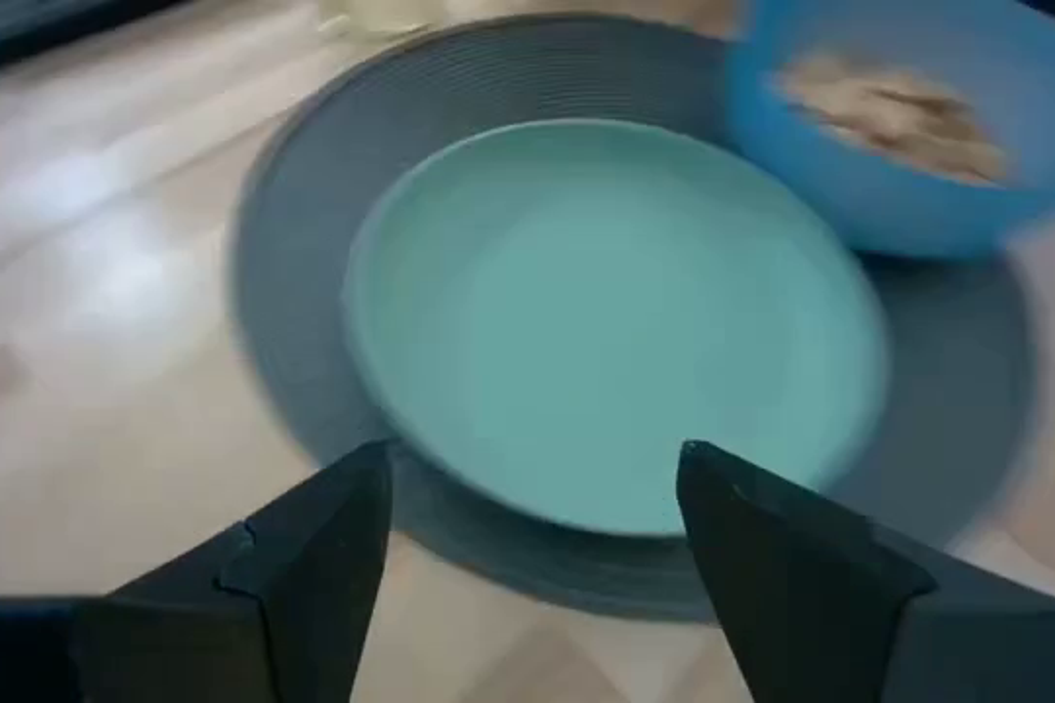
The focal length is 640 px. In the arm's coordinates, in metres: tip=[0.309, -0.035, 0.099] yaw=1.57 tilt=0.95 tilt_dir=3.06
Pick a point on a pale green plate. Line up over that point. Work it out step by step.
Pale green plate: pixel (610, 311)
Spot straight below the gripper: (475, 615)
Offset right in the image ~ 0.055 m
Offset up in the image ~ 0.120 m
Image right, in the arm's axes = (cos(yaw), sin(yaw)) = (cos(1.57), sin(1.57)) = (0.001, 1.000)
Image up, in the arm's axes = (-sin(yaw), cos(yaw)) = (-1.000, 0.001)
Move = offset right * image right + offset up * image up = 0.055 * (0.001, 1.000) + 0.120 * (-1.000, 0.001) = (-0.120, 0.055) m
Goal = tip + move = (0.309, -0.035) + (-0.120, 0.055) = (0.189, 0.020) m
Length of the move = sqrt((-0.120)**2 + 0.055**2) = 0.132 m
Lined up already (within 0.02 m)? 0.132 >= 0.02, so no
